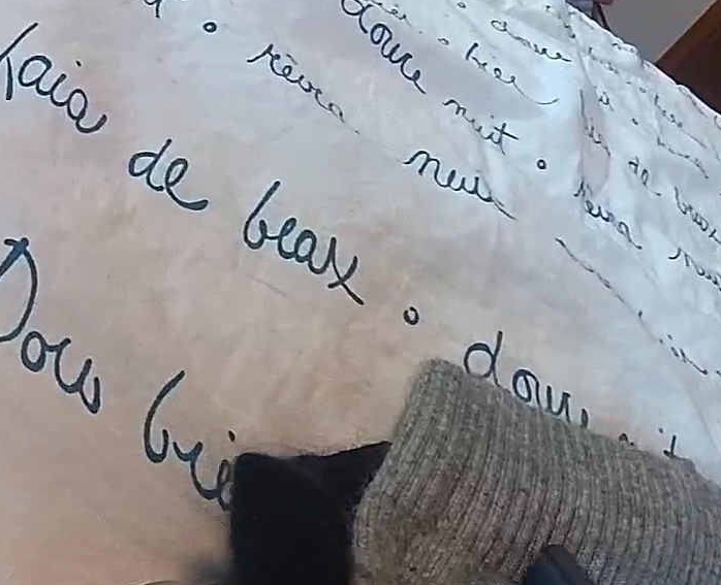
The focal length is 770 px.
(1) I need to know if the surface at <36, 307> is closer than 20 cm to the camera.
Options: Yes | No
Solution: Yes
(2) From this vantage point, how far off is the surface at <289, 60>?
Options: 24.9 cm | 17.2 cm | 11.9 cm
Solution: 24.9 cm
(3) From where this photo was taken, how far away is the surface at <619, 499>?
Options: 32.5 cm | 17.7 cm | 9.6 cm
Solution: 17.7 cm
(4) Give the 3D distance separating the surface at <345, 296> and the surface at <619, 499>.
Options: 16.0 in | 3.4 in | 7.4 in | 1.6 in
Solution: 3.4 in
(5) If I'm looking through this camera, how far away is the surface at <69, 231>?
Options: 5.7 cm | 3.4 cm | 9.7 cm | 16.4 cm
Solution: 16.4 cm
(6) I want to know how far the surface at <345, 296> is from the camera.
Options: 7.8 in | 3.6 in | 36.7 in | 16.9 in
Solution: 7.8 in
